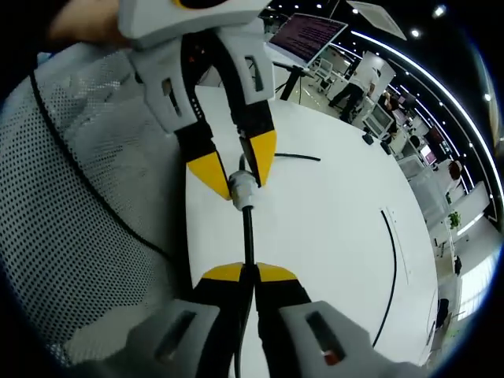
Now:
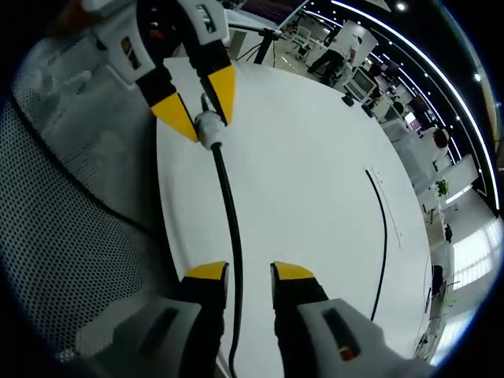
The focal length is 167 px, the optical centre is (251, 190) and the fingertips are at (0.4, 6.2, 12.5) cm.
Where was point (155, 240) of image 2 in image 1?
[171, 262]
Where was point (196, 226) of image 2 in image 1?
[218, 261]
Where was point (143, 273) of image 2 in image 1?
[154, 288]
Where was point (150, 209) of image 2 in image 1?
[172, 236]
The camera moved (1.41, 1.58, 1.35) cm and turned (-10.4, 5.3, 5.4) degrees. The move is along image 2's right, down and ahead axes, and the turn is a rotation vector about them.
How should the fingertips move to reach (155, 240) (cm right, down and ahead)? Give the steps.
Same point in image 1: (171, 262)
Lens distortion: too large to triangulate
Depth by eye ≈ 17.3 cm
Right of the camera ≈ -11.8 cm
Down from the camera ≈ 6.1 cm
Offset = (right, down, depth) - fingertips = (-11.8, 6.1, 17.3) - (0.4, 6.2, 12.5) = (-12.2, -0.1, 4.8) cm
Would the fingertips close on that exact spot? no
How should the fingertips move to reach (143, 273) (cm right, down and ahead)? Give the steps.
Same point in image 1: (154, 288)
Lens distortion: too large to triangulate
Depth by eye ≈ 13.1 cm
Right of the camera ≈ -11.3 cm
Down from the camera ≈ 8.7 cm
Offset = (right, down, depth) - fingertips = (-11.3, 8.7, 13.1) - (0.4, 6.2, 12.5) = (-11.7, 2.5, 0.6) cm
Would the fingertips close on that exact spot? no
